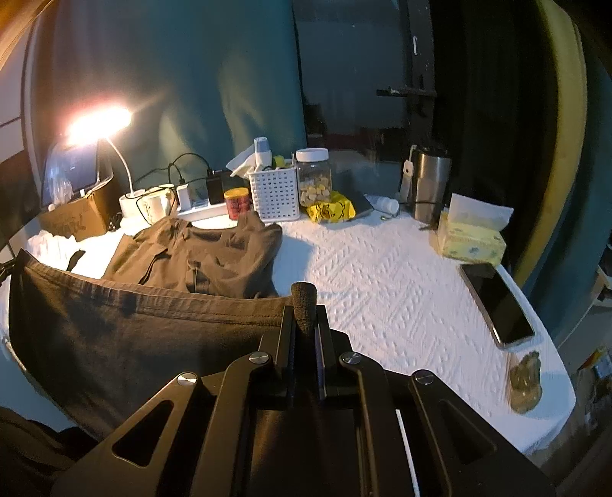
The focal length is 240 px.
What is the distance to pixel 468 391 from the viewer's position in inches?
6.52

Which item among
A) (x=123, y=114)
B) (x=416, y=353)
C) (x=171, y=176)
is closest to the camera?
(x=416, y=353)

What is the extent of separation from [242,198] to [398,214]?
345mm

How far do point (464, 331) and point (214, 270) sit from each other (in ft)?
1.15

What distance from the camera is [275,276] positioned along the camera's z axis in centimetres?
34.7

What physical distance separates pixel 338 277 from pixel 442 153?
313mm

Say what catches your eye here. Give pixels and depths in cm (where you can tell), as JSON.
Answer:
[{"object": "tissue box", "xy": [470, 237], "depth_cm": 31.3}, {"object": "white basket", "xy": [274, 195], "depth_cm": 46.3}, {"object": "jar", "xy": [314, 177], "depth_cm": 44.5}, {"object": "phone", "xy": [495, 301], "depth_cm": 24.3}, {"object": "steel tumbler", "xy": [430, 183], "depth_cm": 40.7}, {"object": "cloth", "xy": [134, 337]}]

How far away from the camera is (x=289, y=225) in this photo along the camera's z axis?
0.48 m

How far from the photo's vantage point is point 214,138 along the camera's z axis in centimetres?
47.2

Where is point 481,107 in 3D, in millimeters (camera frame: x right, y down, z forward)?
(390, -314, 335)

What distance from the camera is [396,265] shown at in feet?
1.14

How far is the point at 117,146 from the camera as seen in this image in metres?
0.44

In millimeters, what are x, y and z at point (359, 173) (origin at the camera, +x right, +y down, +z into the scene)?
(162, -221, 650)

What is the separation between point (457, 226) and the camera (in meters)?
0.33

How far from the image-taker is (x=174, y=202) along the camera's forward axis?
1.645ft

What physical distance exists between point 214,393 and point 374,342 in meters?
0.22

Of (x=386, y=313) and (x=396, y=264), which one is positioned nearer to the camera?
(x=386, y=313)

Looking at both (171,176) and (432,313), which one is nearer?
(432,313)
